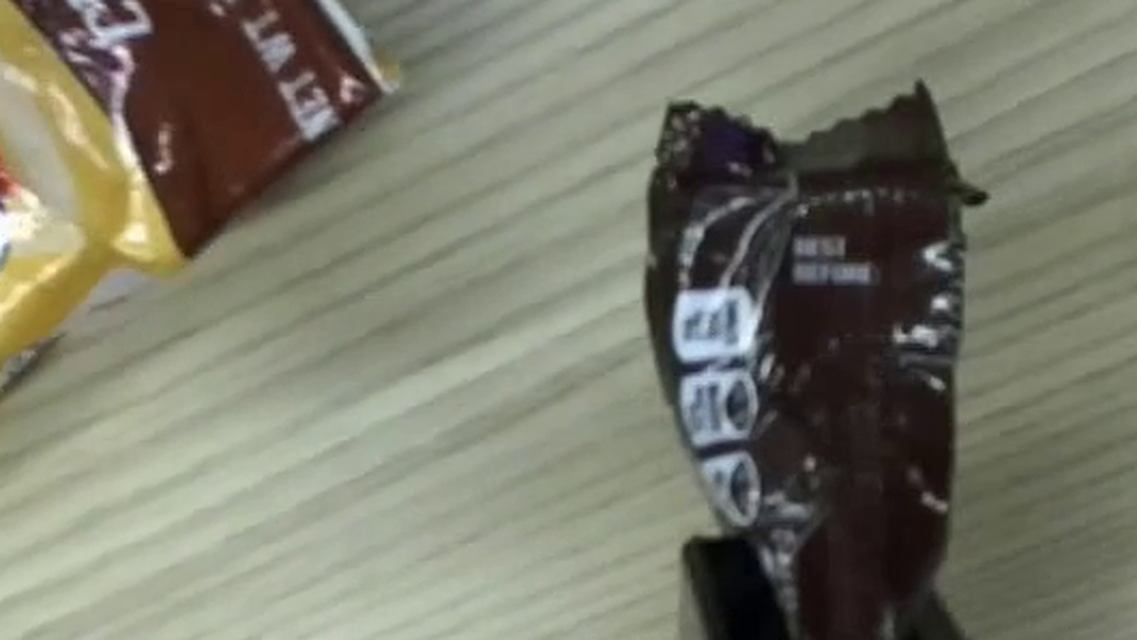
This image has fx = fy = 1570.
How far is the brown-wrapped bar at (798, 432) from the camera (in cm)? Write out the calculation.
Physical span: about 2.4 cm
Edge pixels: (678, 432), (955, 432)
Span in the image = 955 - 678 = 277 px
Depth = focal length * physical span / span in the image = 1570 * 2.4 / 277 = 13.6 cm
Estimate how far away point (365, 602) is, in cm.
24.6
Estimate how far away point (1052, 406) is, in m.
0.233
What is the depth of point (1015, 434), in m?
0.234
